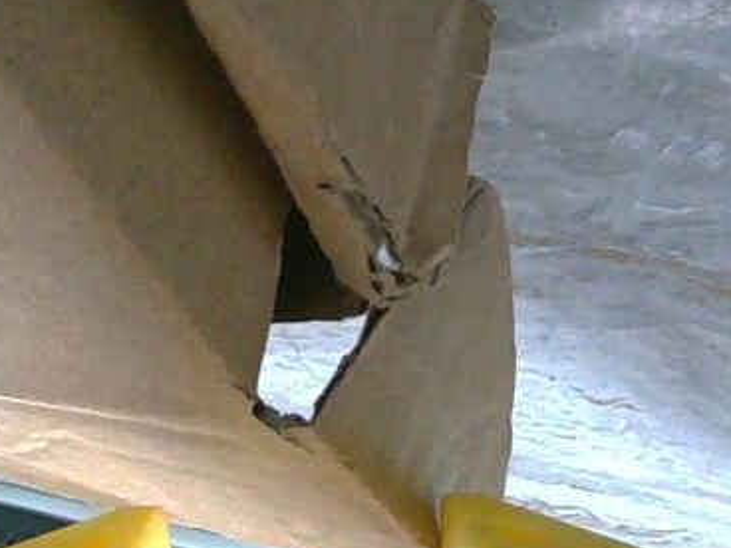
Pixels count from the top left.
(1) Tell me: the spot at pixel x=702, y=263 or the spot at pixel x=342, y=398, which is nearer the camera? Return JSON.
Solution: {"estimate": "spot at pixel x=342, y=398"}
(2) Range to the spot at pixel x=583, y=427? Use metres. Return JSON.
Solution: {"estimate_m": 0.195}
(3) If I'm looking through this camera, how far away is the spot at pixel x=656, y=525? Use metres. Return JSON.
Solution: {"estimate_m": 0.222}
